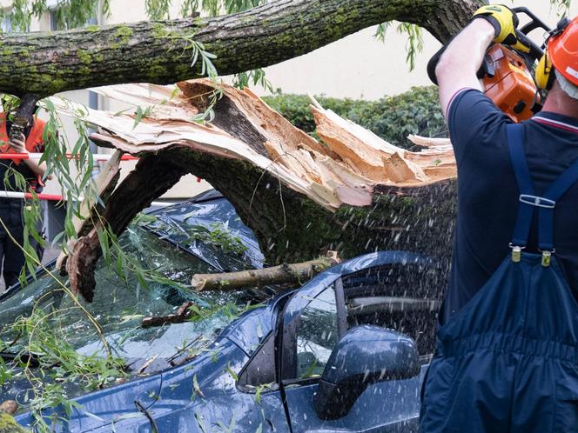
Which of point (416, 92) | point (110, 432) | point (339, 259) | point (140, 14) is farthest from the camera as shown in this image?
point (140, 14)

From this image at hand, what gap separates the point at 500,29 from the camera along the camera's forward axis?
13.0 feet

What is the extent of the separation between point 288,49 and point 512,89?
69 cm

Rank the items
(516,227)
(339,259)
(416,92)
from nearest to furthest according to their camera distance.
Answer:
(516,227) → (339,259) → (416,92)

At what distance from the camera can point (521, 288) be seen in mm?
3596

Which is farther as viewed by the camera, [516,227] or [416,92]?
[416,92]

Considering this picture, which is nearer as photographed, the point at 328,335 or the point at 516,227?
the point at 516,227

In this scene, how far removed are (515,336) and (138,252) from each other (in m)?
2.46

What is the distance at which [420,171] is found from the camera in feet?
18.1

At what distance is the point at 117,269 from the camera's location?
14.9 ft

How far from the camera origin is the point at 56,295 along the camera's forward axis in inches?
219

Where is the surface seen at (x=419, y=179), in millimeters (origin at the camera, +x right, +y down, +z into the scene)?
(518, -146, 5524)

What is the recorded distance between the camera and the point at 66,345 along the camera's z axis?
16.4ft

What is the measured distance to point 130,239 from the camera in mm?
5796

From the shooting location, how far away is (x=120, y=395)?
14.8ft

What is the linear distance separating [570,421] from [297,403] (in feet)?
4.36

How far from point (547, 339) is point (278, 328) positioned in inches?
56.6

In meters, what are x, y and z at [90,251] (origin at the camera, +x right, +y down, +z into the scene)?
(-0.80, 0.14, 5.59)

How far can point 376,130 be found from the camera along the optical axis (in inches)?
584

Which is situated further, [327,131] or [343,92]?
[343,92]

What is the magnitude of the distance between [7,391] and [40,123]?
1.24 m

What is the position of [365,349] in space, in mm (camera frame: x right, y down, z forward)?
(259, 452, 4694)

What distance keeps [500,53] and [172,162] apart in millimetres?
1771
